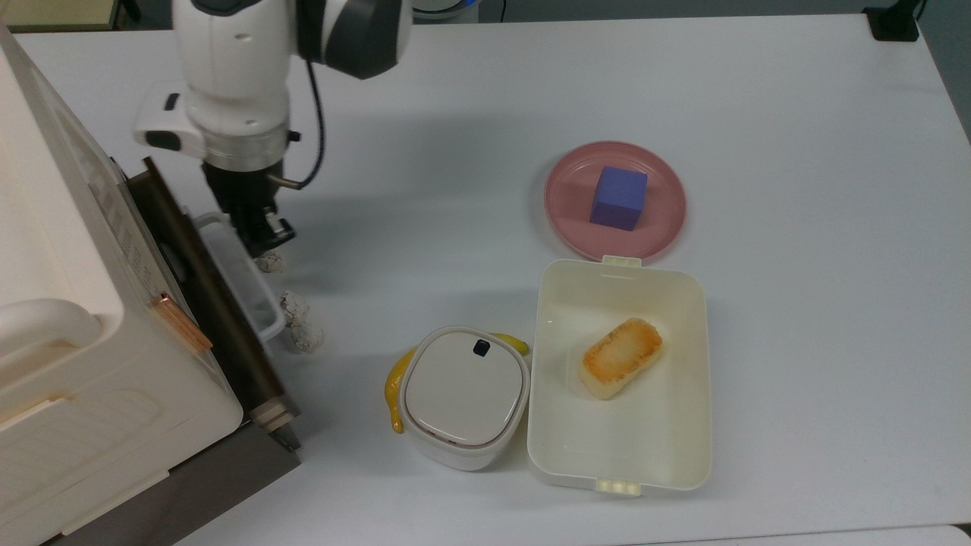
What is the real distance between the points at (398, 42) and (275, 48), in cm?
11.4
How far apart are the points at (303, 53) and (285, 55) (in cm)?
6.1
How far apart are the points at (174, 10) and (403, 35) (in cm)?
18.6
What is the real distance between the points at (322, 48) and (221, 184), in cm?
16.3
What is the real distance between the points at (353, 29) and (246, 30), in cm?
10.3
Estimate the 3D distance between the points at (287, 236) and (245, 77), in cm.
20.9
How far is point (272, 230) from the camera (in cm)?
69.0
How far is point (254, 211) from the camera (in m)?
0.679
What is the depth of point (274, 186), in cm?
66.3
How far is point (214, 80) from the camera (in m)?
0.520
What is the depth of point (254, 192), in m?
0.648
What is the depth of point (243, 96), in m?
0.537
